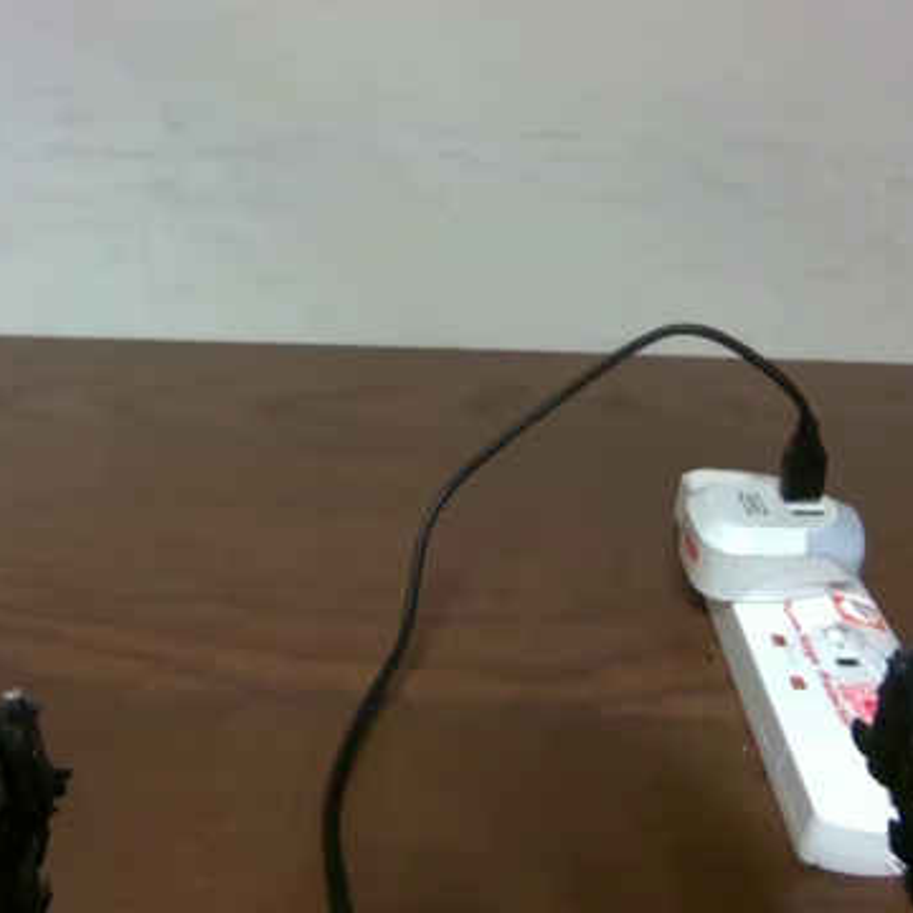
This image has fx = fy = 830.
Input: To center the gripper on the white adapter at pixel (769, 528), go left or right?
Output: right
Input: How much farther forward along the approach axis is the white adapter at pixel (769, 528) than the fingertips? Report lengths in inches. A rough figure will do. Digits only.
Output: 8
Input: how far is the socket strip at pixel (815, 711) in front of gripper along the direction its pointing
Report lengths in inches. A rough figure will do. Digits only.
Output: 6
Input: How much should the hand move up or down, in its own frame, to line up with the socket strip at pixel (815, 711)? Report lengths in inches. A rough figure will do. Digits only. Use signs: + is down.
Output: 5
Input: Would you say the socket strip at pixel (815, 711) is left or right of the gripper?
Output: right
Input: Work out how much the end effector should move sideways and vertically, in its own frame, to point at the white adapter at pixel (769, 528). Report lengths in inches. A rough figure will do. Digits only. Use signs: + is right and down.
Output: [5, 4]
